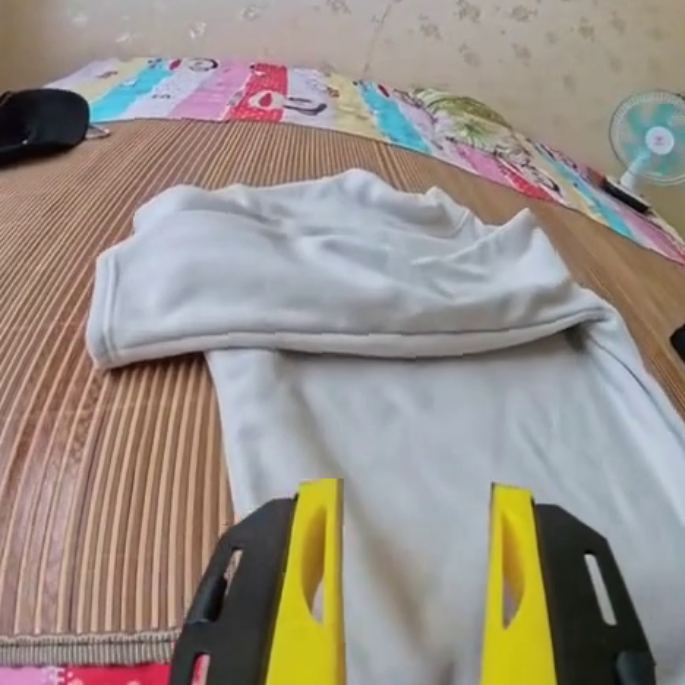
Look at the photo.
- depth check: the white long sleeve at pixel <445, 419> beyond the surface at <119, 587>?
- Yes.
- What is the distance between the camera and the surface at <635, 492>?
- 27.7 centimetres.
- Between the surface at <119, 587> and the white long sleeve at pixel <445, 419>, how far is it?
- 23.2 centimetres.
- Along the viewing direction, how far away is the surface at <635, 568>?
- 22.0 centimetres.
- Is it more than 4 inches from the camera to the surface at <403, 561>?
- Yes.
